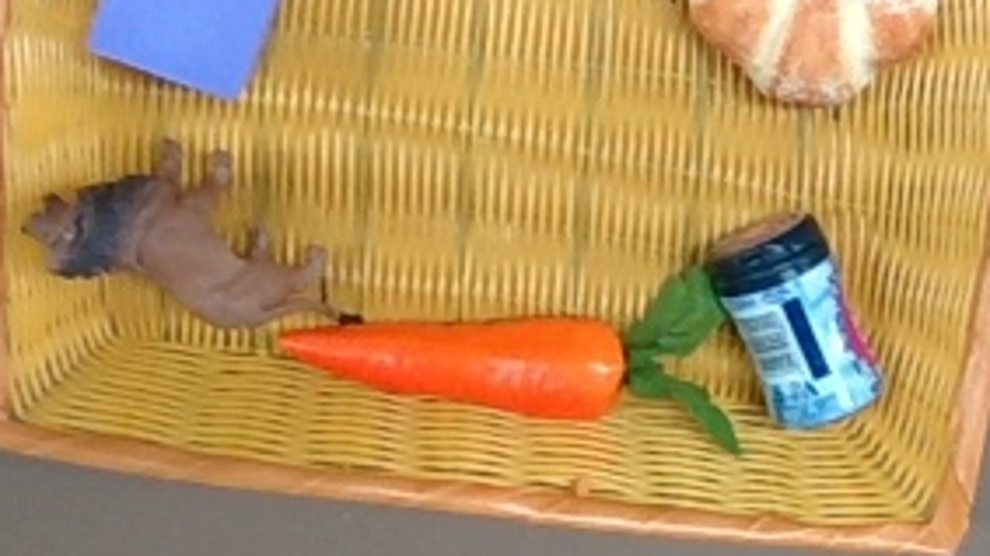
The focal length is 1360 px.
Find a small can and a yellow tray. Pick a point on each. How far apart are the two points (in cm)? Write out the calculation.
Small can: pixel (778, 284), depth ≈ 53.5 cm
Yellow tray: pixel (491, 113), depth ≈ 56.9 cm
Difference in the image plane ≈ 13.3 cm
Depth difference = 56.9 − 53.5 = 3.4 cm
Distance = √(difference in the image plane² + depth difference²) = √(13.3² + 3.4²) = 13.7 cm
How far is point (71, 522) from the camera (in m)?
0.585
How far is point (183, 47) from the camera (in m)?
0.501
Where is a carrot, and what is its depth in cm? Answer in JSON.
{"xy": [529, 365], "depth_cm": 55.2}
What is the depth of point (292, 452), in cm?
53.1
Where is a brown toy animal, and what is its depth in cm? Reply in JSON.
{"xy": [148, 225], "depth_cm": 52.1}
